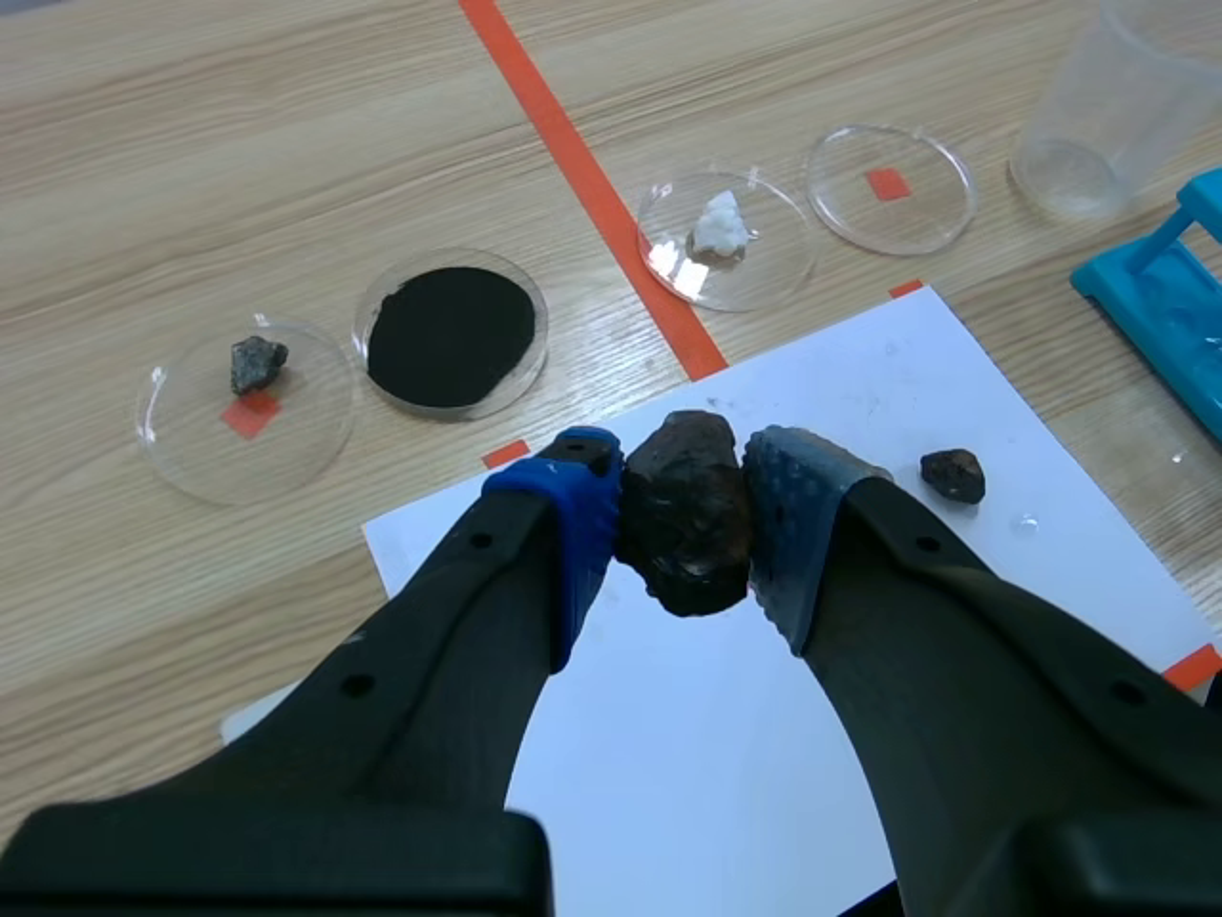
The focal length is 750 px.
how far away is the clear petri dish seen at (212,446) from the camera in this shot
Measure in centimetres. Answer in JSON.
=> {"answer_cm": 32}
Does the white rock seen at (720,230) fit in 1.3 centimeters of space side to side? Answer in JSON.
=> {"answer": false}
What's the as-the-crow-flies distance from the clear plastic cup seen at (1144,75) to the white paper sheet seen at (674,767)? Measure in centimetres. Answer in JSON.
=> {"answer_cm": 36}
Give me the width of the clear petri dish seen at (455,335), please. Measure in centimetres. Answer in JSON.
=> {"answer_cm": 9}
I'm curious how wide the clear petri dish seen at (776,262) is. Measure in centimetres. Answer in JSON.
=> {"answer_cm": 9}
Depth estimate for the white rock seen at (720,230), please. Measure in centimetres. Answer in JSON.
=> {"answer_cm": 37}
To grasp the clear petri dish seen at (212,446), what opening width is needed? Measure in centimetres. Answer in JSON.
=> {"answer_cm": 9}
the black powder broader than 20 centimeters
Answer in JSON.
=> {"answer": false}
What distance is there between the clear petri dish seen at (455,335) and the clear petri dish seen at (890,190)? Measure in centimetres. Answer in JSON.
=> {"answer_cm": 25}
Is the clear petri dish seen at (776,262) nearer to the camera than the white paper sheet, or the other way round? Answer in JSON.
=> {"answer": "white paper sheet"}
